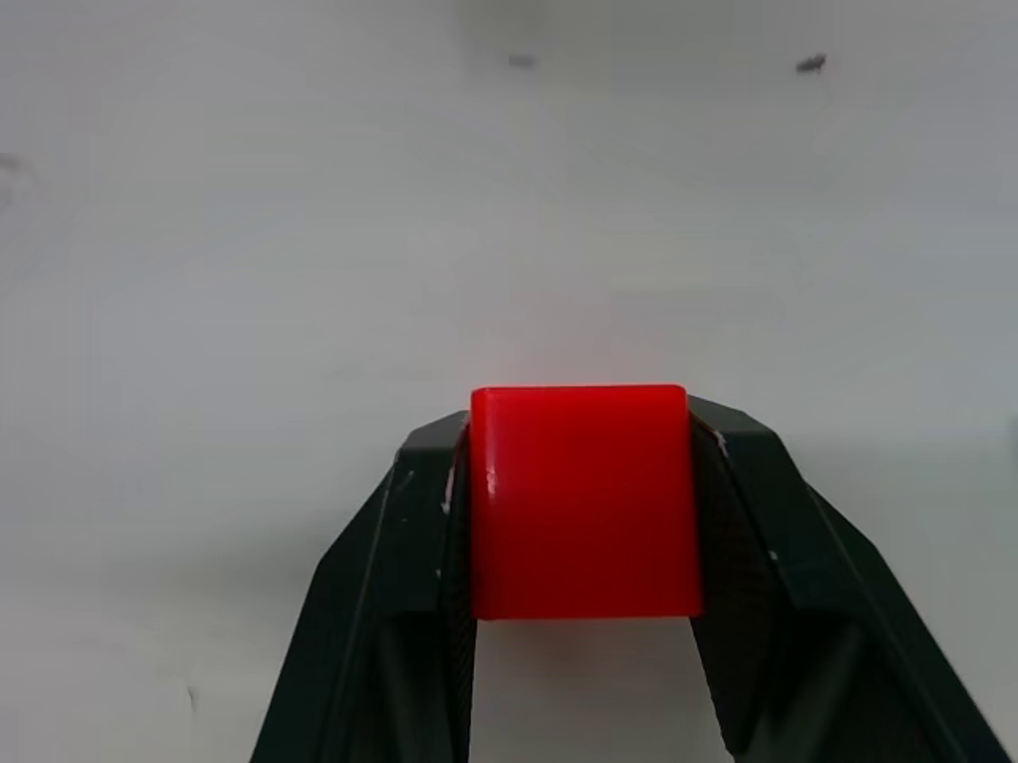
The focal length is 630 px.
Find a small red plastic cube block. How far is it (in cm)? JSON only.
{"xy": [581, 469], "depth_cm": 7.8}
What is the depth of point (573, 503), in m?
0.077
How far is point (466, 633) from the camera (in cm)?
7.3
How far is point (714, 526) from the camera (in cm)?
7.4
